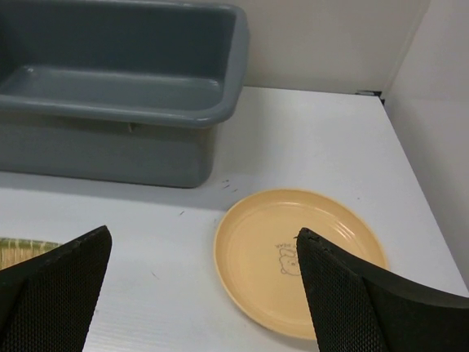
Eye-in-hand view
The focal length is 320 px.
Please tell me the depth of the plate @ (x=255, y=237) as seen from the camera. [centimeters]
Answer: 40.5 cm.
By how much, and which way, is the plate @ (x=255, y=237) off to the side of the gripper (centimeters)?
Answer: Right: 5.6 cm.
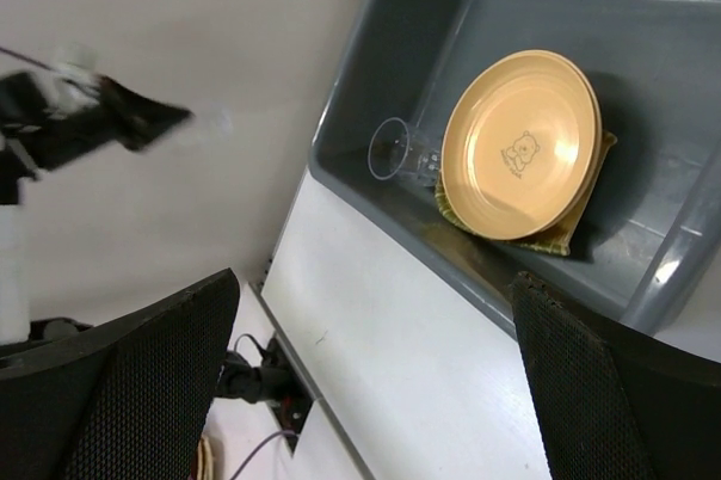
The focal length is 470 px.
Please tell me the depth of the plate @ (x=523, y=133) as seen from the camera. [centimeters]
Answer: 50.9 cm.
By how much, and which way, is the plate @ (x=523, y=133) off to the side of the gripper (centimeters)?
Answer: Right: 14.6 cm.
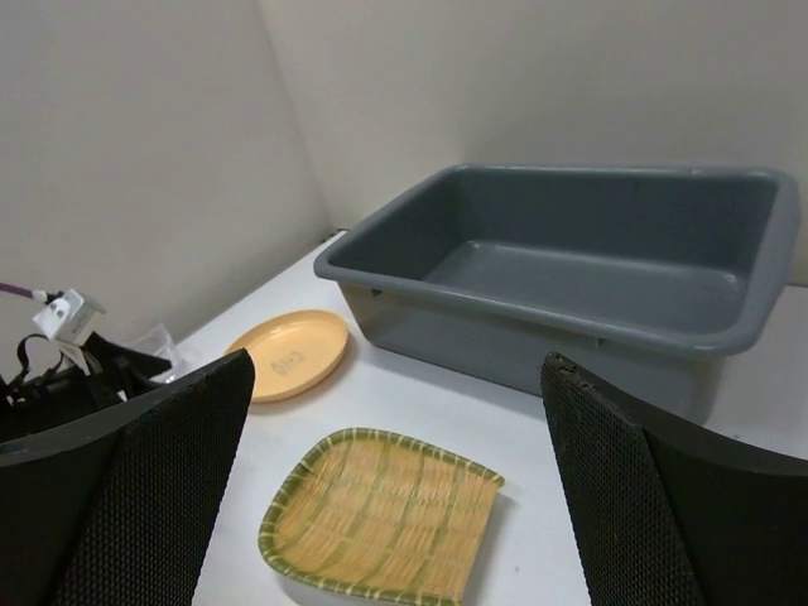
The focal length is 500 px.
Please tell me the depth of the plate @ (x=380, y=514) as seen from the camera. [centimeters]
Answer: 47.8 cm.
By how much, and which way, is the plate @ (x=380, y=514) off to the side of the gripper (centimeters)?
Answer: Left: 2.8 cm.
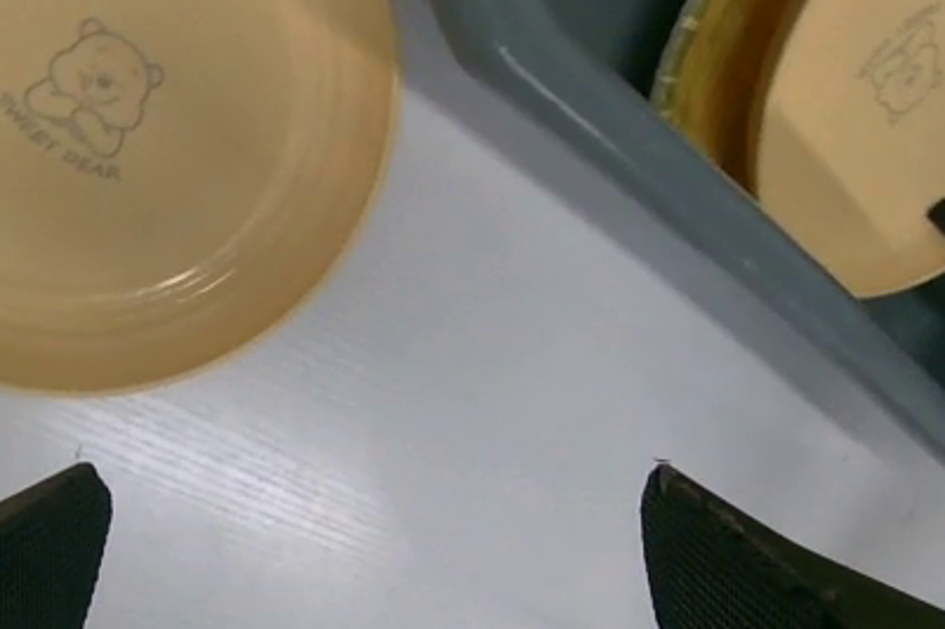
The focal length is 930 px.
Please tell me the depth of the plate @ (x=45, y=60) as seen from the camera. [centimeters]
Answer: 28.6 cm.
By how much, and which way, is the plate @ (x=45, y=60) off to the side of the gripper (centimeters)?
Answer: Left: 10.7 cm.
